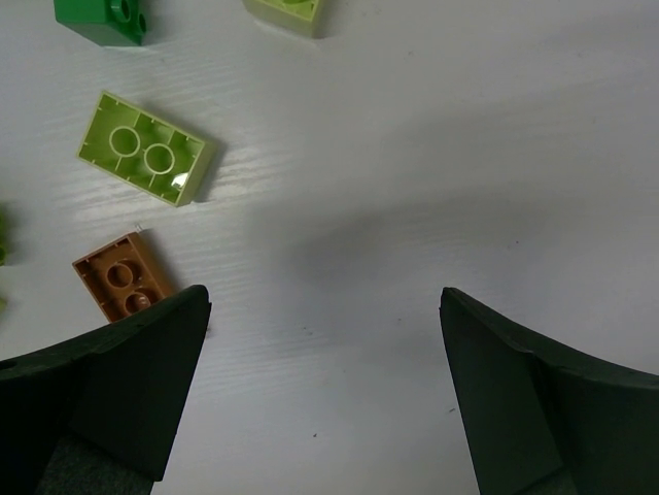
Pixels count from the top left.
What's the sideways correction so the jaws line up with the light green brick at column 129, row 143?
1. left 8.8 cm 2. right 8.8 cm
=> 1. left 8.8 cm
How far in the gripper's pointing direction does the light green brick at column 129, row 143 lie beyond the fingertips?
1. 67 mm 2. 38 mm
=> 1. 67 mm
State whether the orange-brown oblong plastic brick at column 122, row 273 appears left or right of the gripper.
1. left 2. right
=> 1. left
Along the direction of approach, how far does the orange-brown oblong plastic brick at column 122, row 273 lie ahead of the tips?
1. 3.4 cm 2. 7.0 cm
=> 1. 3.4 cm
